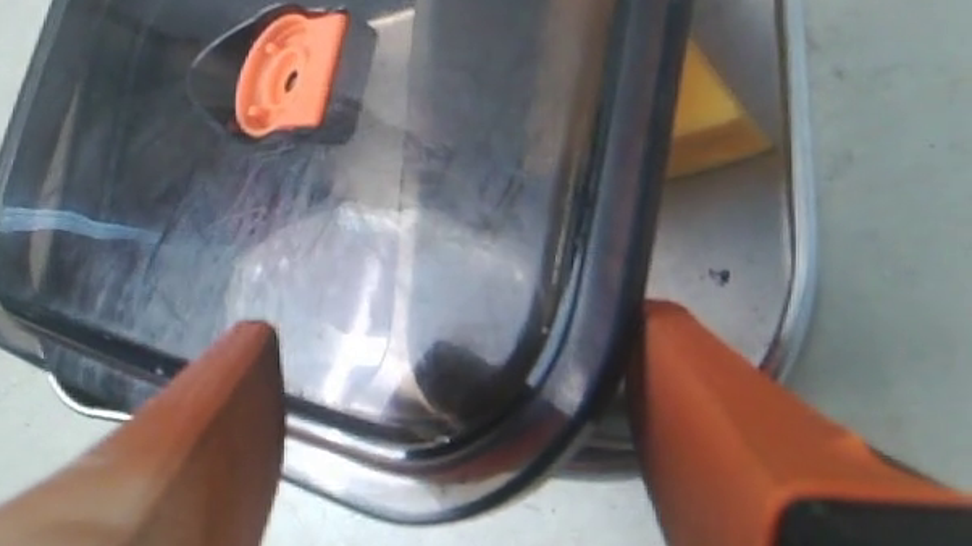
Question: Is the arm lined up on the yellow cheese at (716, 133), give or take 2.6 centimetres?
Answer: no

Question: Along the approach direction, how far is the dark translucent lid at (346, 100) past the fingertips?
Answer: Something like 5.8 centimetres.

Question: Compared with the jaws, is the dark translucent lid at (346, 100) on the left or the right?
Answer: Easy: left.

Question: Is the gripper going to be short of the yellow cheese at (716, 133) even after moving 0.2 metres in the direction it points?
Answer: no

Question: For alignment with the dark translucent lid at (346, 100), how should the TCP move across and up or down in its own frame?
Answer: You'd move 2.3 centimetres left and 2.7 centimetres up.

